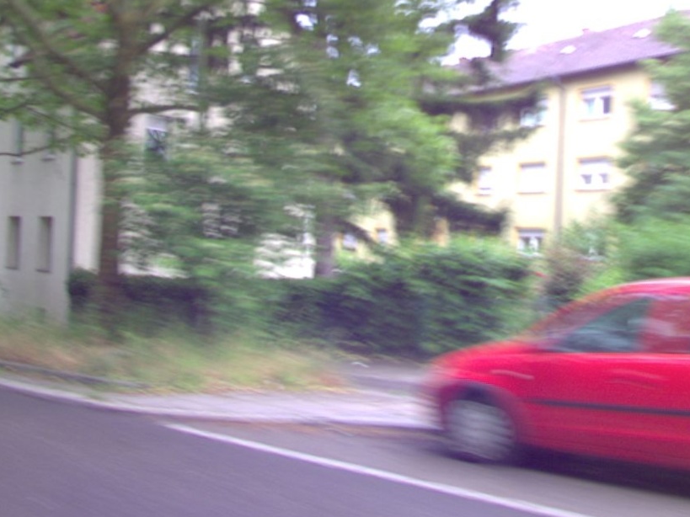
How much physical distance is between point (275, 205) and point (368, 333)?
6.88 m

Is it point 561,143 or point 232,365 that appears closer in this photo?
point 232,365

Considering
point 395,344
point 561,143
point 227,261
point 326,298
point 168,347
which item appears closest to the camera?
point 227,261

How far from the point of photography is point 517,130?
18.2m

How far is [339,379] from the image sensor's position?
10647 mm

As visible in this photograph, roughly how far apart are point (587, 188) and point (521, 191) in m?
3.65

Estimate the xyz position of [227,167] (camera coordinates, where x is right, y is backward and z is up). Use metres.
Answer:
(-1.32, -9.79, 1.01)

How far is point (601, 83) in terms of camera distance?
32.5 meters

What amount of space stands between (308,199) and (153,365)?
103 inches

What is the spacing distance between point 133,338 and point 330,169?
9.73 feet

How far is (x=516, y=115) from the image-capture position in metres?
18.3

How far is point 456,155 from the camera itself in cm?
1510

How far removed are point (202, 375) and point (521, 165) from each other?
28.4 metres

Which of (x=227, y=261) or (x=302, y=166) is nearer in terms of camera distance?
(x=227, y=261)

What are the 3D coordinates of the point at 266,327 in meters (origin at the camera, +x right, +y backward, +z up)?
(-1.05, -11.76, -0.92)

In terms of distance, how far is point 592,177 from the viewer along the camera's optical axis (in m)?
33.2

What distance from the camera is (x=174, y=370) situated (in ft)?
32.0

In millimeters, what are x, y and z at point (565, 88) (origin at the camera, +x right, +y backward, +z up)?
(9122, -33861, 6807)

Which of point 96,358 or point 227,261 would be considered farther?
point 96,358

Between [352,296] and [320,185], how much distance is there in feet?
18.4

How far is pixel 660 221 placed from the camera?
13.0 m

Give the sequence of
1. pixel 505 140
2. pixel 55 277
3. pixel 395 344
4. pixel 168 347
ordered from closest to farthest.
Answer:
pixel 168 347
pixel 395 344
pixel 505 140
pixel 55 277

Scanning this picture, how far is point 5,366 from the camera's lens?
1138 cm
